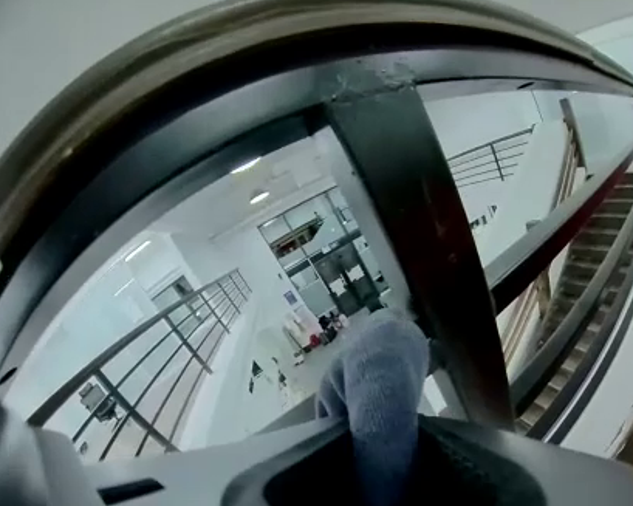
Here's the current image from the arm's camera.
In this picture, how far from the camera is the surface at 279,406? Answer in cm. 356.1 cm
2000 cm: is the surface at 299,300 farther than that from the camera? nope
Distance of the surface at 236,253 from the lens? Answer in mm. 7833 mm
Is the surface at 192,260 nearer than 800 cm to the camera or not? yep
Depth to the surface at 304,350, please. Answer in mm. 8059 mm
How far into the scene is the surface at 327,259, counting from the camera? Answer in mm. 8573 mm
